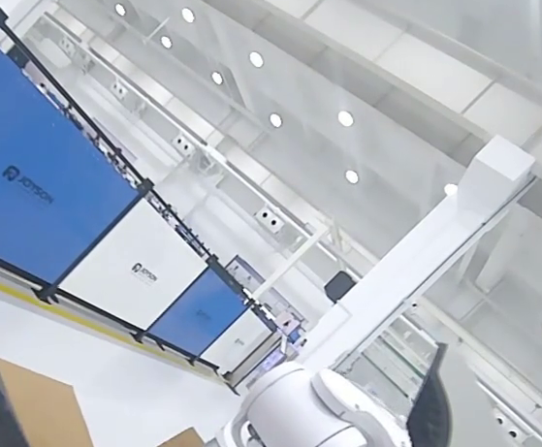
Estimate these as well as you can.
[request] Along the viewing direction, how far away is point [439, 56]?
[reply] It's 617.3 cm away.
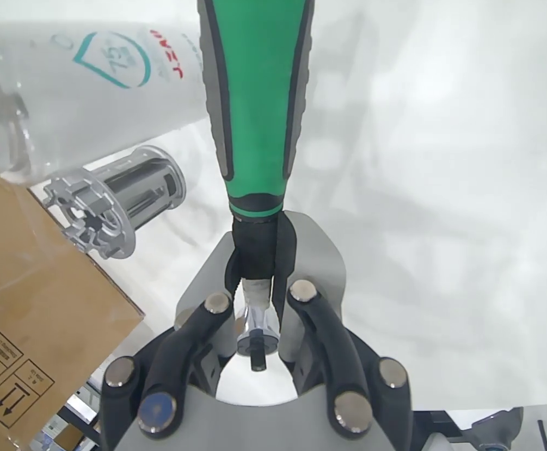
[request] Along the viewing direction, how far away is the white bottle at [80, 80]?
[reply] It's 6.0 cm away.
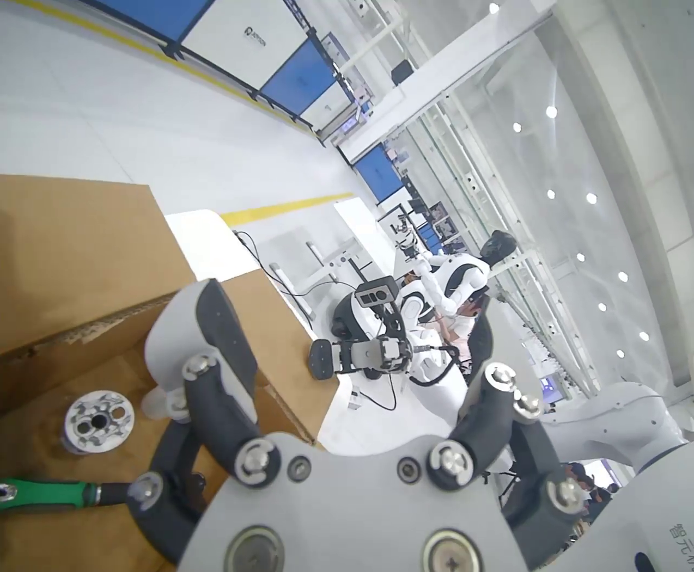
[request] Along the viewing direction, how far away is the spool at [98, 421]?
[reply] It's 24.0 cm away.
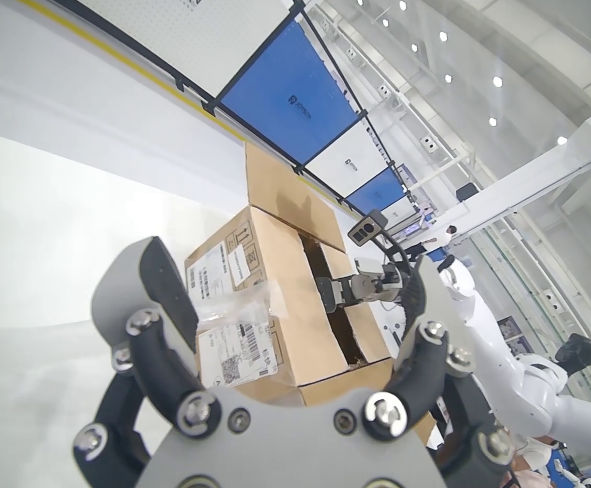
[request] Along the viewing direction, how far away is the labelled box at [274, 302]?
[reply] It's 28.2 cm away.
